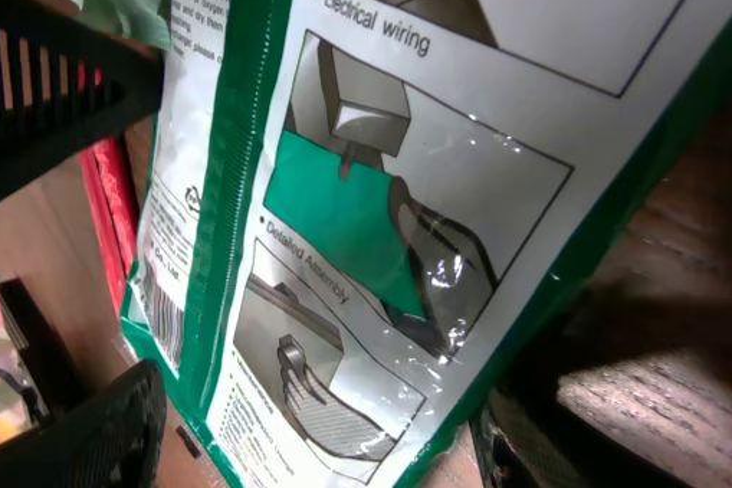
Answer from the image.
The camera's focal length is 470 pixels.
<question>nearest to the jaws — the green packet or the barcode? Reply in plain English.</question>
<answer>That would be the green packet.</answer>
